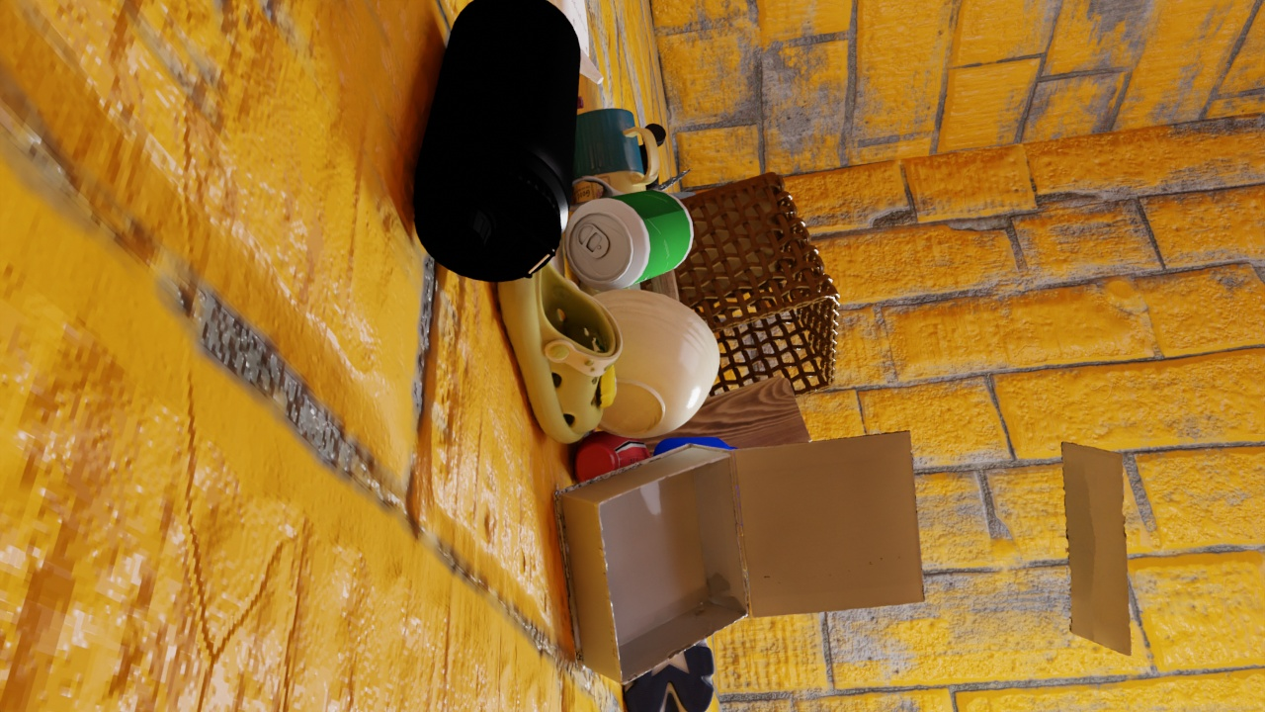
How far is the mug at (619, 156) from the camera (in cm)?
101.5
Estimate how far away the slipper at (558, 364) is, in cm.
70.3
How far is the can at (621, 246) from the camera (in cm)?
89.7
